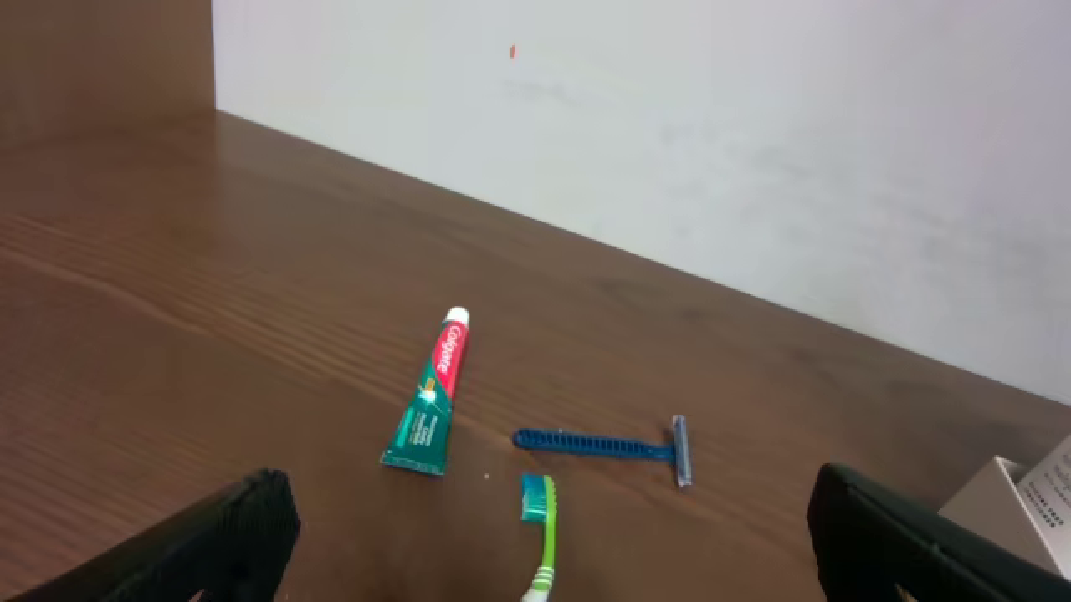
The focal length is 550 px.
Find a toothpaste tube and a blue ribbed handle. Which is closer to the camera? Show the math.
Toothpaste tube: pixel (414, 452), depth ≈ 29.6 cm
Blue ribbed handle: pixel (559, 442), depth ≈ 33.6 cm
Comparison: 29.6 < 33.6
Closer to the camera: toothpaste tube
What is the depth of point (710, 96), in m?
0.53
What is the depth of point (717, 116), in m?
0.54
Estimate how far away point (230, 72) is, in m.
0.64
